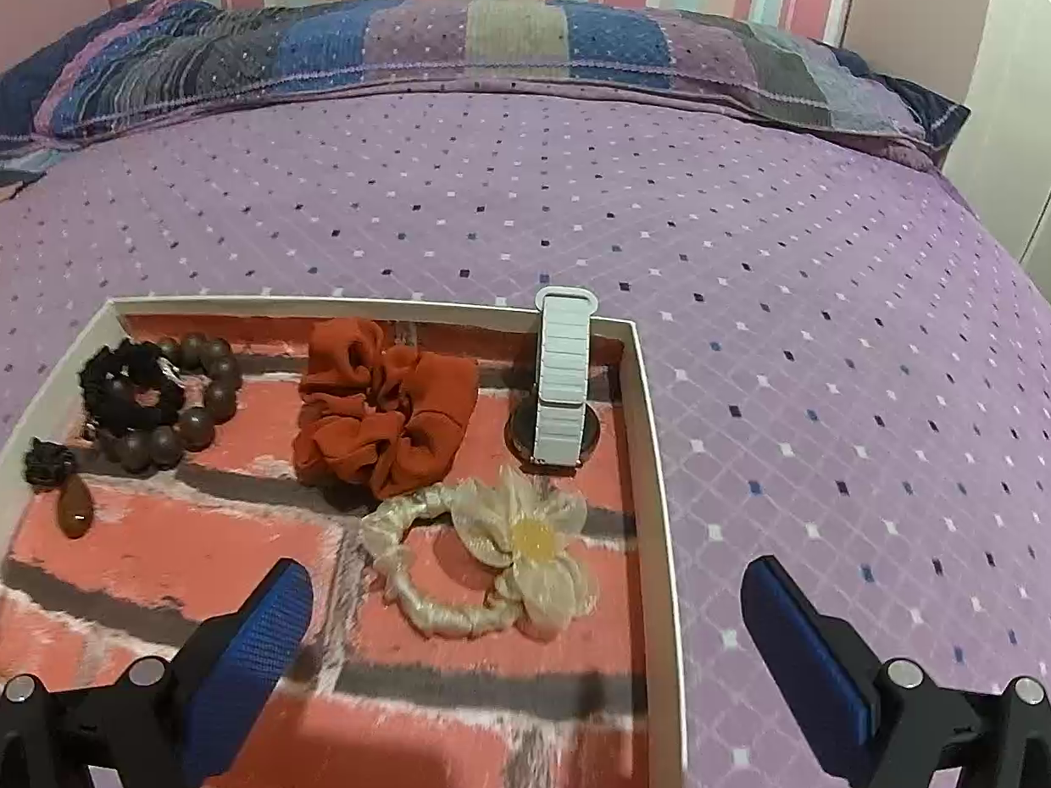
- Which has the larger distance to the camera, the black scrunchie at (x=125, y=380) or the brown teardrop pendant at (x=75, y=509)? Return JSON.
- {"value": "black scrunchie"}
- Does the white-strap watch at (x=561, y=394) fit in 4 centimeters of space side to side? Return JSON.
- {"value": true}
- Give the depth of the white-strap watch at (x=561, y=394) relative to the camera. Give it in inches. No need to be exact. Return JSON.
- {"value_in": 9}
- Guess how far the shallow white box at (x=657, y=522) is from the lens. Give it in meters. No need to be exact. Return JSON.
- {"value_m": 0.20}
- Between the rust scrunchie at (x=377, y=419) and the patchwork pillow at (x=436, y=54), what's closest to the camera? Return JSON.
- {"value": "rust scrunchie"}
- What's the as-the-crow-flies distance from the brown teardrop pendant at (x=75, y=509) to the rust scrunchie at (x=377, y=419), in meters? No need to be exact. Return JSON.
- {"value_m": 0.17}
